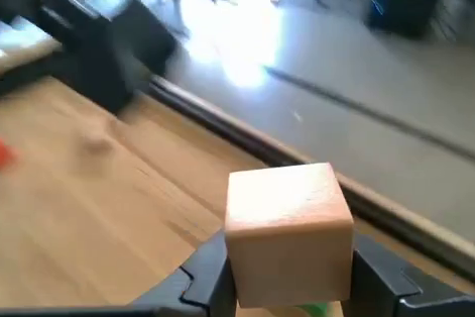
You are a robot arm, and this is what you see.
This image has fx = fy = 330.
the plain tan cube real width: 3.1 centimetres
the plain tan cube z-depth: 8.0 centimetres
